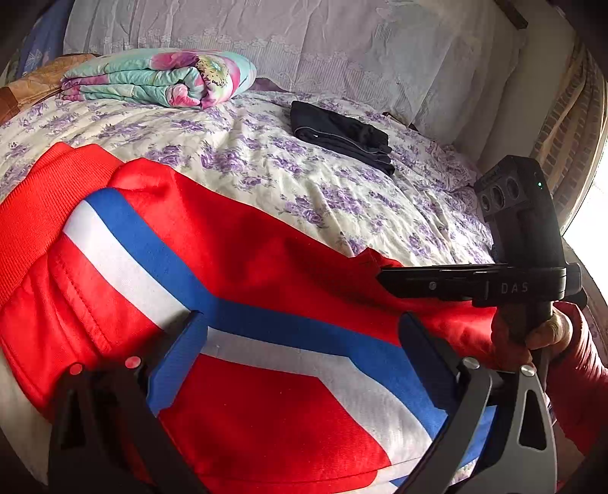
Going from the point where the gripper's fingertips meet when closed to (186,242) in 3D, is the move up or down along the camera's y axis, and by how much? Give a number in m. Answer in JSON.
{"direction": "up", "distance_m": 0.039}

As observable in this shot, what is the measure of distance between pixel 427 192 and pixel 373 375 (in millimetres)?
525

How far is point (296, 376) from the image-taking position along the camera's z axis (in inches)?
3.79

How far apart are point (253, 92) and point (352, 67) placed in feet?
1.134

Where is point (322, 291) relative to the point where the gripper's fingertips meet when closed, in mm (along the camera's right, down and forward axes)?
(13, -9, 10)

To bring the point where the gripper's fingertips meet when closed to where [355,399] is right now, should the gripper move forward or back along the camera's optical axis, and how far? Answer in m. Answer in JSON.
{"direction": "back", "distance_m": 0.039}

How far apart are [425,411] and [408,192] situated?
46.4cm

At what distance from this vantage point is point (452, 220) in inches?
18.24

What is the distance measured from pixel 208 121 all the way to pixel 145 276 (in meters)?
0.291

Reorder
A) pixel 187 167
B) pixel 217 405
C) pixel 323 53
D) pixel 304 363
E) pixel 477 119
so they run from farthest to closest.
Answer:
1. pixel 477 119
2. pixel 323 53
3. pixel 187 167
4. pixel 304 363
5. pixel 217 405

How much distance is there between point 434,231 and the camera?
0.359 m

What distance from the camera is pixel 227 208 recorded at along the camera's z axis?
0.139m

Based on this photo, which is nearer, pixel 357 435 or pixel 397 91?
pixel 357 435

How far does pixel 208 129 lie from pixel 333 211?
8.05 inches

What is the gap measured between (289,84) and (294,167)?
573mm

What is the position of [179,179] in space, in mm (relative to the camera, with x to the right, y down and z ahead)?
(-74, -42, 124)

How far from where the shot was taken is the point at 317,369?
0.103 metres

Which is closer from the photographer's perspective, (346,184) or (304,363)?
(304,363)

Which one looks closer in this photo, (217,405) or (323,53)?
(217,405)

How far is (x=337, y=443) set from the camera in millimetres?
72

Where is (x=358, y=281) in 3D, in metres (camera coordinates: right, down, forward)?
(0.037, 0.021, 0.146)

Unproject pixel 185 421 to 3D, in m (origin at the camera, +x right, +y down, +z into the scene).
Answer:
(-0.045, 0.066, 0.063)

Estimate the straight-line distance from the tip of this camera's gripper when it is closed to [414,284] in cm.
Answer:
7.4

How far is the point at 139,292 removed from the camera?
0.086 meters

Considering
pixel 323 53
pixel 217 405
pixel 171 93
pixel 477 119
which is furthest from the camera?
pixel 477 119

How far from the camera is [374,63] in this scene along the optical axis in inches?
22.54

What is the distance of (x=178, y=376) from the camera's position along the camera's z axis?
0.071 meters
